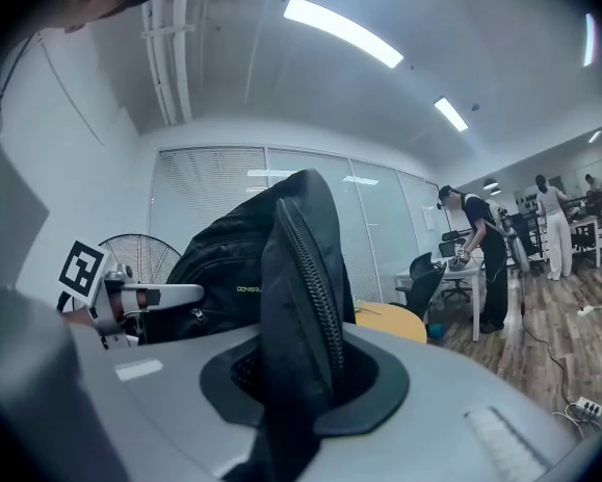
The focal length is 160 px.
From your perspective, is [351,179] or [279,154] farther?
[351,179]

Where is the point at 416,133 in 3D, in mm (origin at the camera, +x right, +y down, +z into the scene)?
(2329, -2208, 2371)

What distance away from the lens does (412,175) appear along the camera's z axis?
2562 millimetres

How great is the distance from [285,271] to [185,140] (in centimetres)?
194.6

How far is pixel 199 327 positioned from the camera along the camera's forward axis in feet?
0.519

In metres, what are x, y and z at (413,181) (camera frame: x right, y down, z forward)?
(2.160, -1.159, 2.523)

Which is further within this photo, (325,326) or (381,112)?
(381,112)

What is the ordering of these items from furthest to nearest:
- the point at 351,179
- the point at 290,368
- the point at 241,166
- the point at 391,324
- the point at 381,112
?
1. the point at 381,112
2. the point at 351,179
3. the point at 241,166
4. the point at 391,324
5. the point at 290,368

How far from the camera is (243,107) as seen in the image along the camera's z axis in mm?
1501

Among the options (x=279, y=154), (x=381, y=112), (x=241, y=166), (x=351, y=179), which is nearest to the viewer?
(x=241, y=166)

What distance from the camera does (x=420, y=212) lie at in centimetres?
239.1

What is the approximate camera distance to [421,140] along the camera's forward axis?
2.466 metres

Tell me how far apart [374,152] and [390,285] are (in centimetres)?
204.1

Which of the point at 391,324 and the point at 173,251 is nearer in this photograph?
the point at 391,324

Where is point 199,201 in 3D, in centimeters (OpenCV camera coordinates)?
(-89.2, -34.5, 122.7)

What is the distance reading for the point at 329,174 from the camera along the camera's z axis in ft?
5.805

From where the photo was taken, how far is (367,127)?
226.5 centimetres

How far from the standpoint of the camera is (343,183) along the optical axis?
182.1 cm

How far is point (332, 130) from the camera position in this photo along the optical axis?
1.927 m

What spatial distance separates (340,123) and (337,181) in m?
1.116

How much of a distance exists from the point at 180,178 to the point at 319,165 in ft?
4.842

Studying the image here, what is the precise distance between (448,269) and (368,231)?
38.60 inches

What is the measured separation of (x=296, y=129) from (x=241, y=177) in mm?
973
